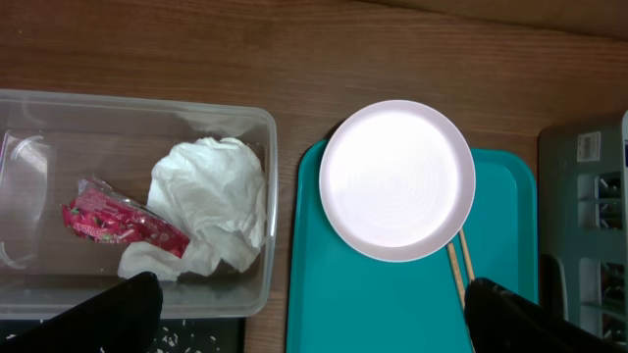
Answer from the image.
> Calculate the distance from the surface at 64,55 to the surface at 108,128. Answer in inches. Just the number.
4.5
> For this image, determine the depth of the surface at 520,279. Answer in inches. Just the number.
15.8
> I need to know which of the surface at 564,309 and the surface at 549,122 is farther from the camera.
surface at 549,122
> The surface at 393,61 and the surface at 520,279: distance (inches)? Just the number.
12.9
